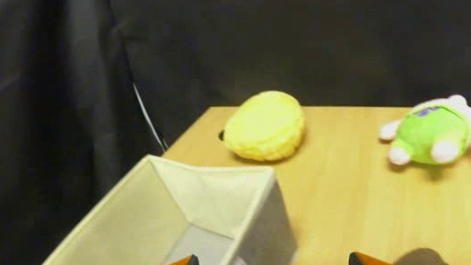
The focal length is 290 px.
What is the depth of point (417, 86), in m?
0.689
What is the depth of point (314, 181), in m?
0.512
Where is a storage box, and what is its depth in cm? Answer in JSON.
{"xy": [178, 234], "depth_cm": 41.5}
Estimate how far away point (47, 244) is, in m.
0.610
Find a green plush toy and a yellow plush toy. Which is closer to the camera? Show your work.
Green plush toy: at (436, 132), depth: about 40.6 cm
Yellow plush toy: at (265, 126), depth: about 53.2 cm
Depths: 40.6 < 53.2
Closer to the camera: green plush toy
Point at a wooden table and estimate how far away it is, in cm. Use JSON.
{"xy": [353, 216], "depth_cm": 42.2}
